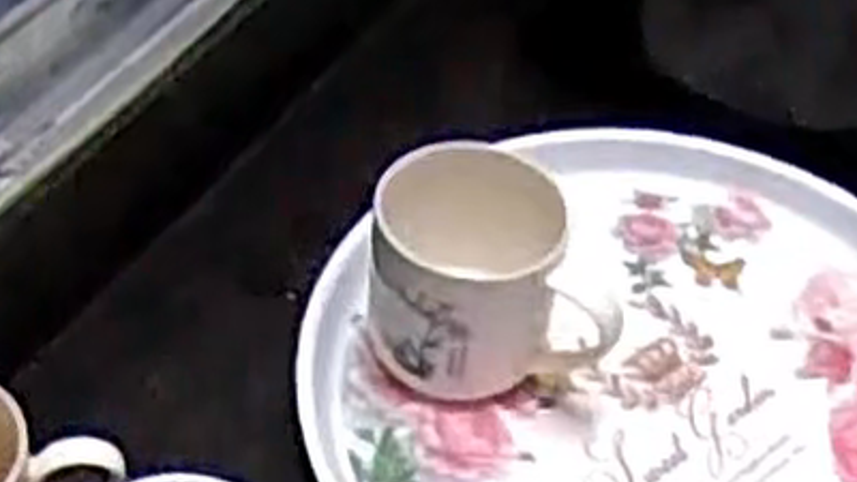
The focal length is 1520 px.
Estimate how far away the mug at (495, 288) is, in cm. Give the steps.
Endpoints: (482, 142), (482, 402)
Physical span ≈ 11.5 cm
Apparent span = 402 - 142 = 260 px
Depth = focal length * physical span / apparent span = 1520 * 11.5 / 260 = 67.2 cm
